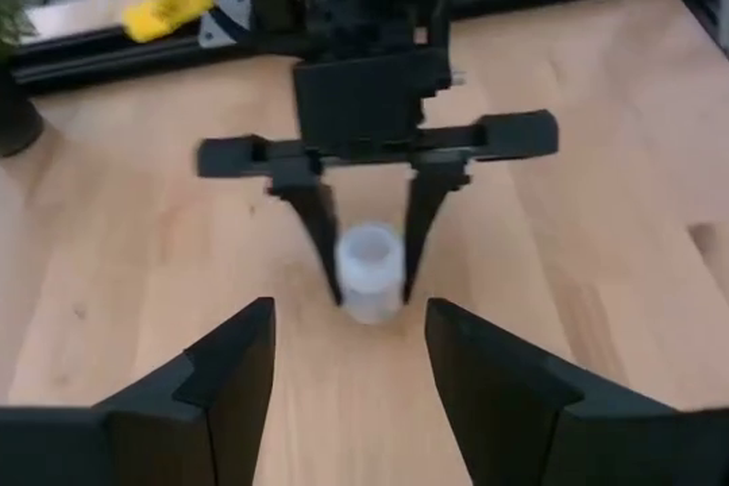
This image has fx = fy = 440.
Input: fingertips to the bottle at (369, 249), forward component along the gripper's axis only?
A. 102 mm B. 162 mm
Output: A.
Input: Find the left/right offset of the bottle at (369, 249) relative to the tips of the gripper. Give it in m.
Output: right by 0.019 m
